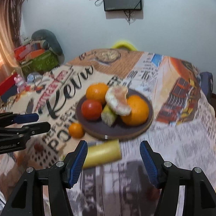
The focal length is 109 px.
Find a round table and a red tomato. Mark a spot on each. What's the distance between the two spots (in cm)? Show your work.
Round table: at (186, 140), depth ≈ 20.1 cm
Red tomato: at (91, 108), depth ≈ 22.6 cm
Gap across the image ≈ 22.4 cm
Depth gap = 22.6 - 20.1 = 2.5 cm
Straight-line distance = √(gap across the image² + depth gap²) = √(22.4² + 2.5²) = 22.5 cm
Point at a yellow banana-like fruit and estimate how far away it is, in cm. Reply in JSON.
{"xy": [101, 154], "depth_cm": 17.5}
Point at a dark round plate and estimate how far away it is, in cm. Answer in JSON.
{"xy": [98, 128], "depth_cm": 23.5}
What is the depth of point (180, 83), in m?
0.329
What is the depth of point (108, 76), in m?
0.399
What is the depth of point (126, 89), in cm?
25.6
